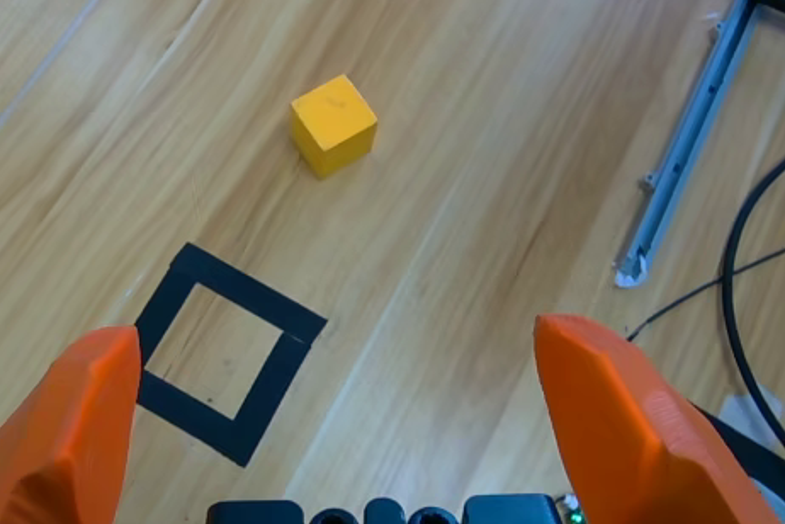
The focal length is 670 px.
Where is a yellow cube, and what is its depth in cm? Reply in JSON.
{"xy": [335, 123], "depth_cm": 40.6}
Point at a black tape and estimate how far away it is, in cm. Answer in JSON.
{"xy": [233, 438], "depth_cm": 39.4}
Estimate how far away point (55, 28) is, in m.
0.463
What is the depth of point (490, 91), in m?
0.458
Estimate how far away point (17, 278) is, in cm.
41.7
